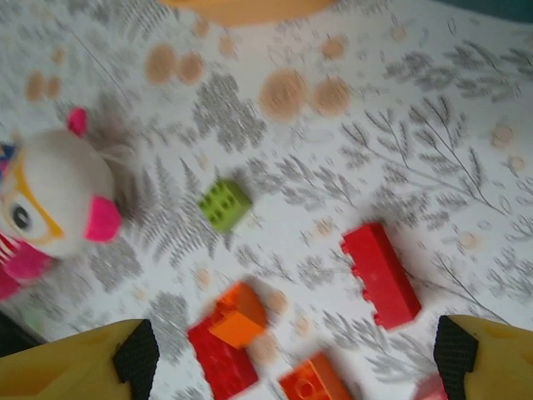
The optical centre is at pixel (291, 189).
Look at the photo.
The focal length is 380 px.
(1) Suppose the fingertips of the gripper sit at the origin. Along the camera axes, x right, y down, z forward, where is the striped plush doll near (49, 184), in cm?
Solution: -20.4, -4.0, 22.2
